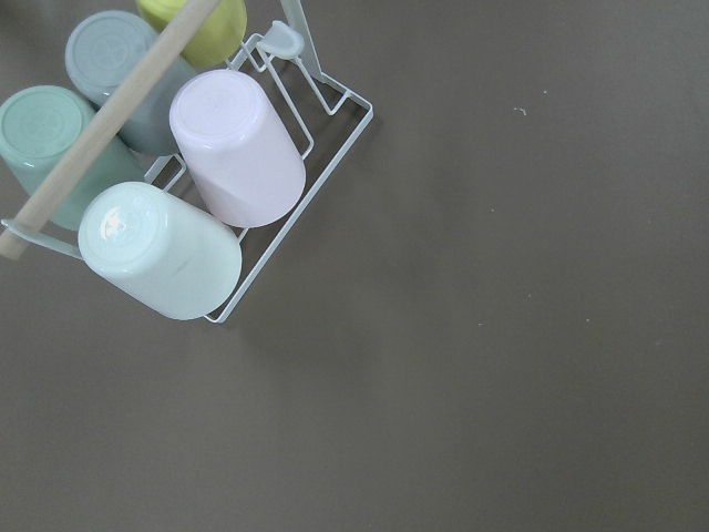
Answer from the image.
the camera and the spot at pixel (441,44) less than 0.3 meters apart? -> no
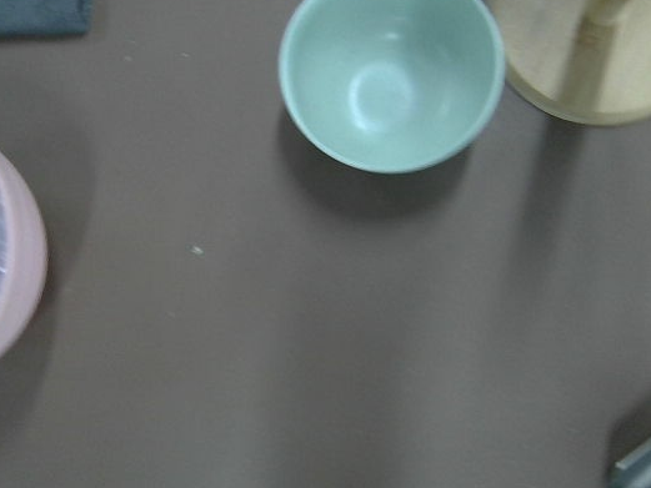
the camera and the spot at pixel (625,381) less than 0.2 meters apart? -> no
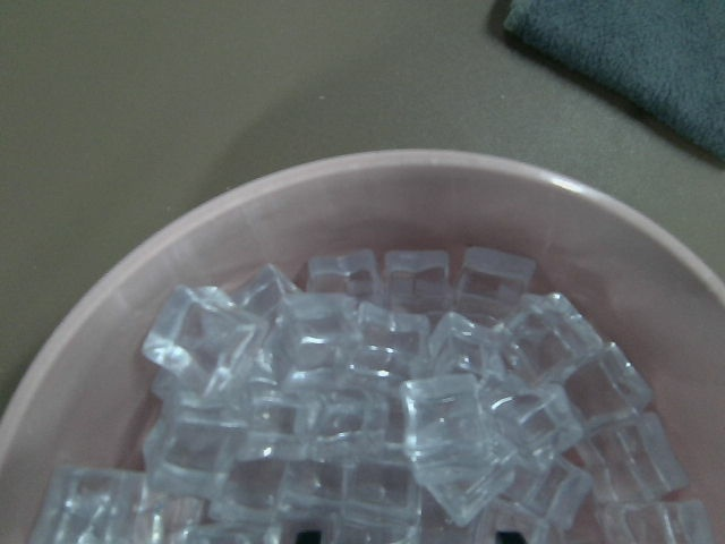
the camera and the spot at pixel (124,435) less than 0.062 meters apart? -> no
